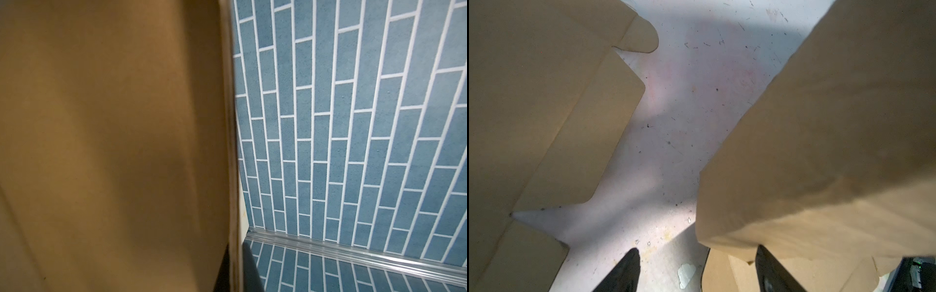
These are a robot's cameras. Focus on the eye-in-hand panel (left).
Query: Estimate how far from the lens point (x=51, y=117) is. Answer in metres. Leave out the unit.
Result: 0.087
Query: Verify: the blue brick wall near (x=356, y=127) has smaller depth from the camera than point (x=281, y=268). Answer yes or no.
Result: yes
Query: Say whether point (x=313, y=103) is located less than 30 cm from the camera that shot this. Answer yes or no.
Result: no
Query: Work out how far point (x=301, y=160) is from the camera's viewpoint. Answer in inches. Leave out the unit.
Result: 19.1
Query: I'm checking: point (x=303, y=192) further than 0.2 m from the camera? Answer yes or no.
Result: yes
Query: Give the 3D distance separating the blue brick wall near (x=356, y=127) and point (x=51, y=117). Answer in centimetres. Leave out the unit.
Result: 49.6
